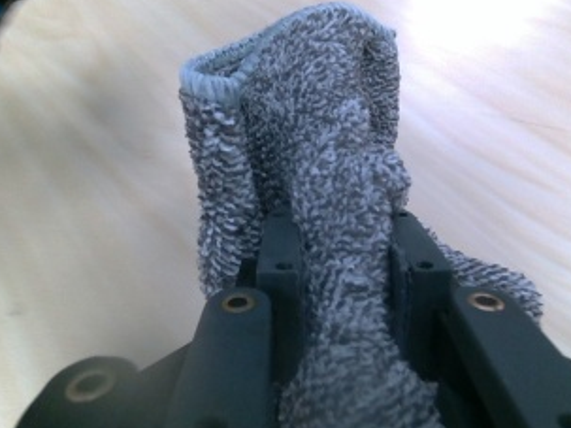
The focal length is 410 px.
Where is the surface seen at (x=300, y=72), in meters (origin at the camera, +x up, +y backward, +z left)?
(0.034, -0.099, -0.004)

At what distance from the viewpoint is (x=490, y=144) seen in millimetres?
212

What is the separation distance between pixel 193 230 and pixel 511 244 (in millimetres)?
148

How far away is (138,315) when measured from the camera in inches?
7.01

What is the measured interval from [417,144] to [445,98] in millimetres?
40

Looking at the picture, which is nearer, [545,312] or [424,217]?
[545,312]

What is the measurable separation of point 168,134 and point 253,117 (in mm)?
143

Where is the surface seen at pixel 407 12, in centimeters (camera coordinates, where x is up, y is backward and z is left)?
(13.9, -27.7, -8.4)

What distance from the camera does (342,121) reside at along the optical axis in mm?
93

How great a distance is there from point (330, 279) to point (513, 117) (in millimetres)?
193

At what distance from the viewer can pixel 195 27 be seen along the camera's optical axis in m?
0.283

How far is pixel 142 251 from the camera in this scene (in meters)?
0.194

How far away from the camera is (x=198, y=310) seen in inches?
6.97

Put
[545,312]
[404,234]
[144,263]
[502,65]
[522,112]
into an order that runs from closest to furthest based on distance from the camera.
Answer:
[404,234] → [545,312] → [144,263] → [522,112] → [502,65]

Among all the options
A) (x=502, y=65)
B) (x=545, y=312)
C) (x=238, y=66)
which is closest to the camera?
(x=238, y=66)

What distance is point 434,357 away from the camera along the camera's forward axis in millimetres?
74

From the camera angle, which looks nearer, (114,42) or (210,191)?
(210,191)

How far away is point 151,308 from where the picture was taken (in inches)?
7.07

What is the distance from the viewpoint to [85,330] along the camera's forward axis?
0.176 meters

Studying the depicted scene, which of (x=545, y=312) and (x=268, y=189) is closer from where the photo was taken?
(x=268, y=189)

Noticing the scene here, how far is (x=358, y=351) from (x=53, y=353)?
0.150 m

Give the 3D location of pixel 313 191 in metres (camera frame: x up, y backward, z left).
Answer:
(0.005, -0.090, -0.006)
